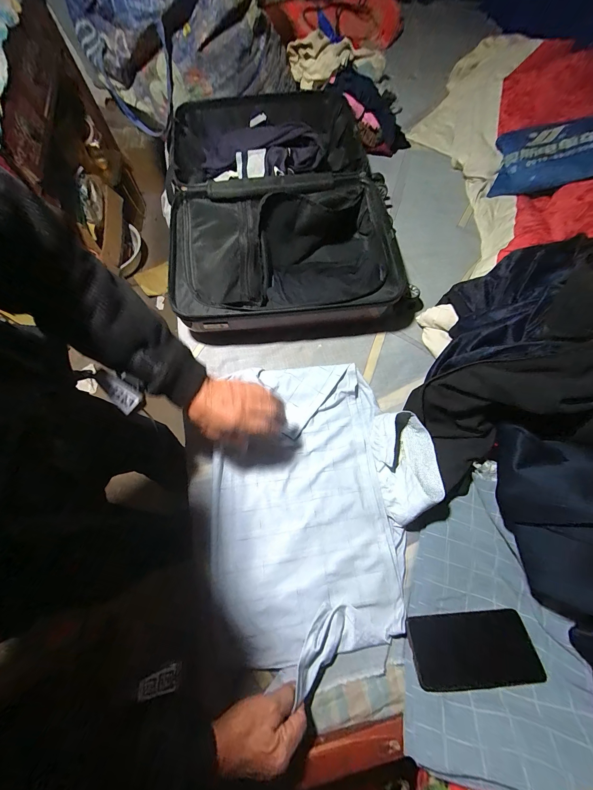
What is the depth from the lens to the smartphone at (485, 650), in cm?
40.1
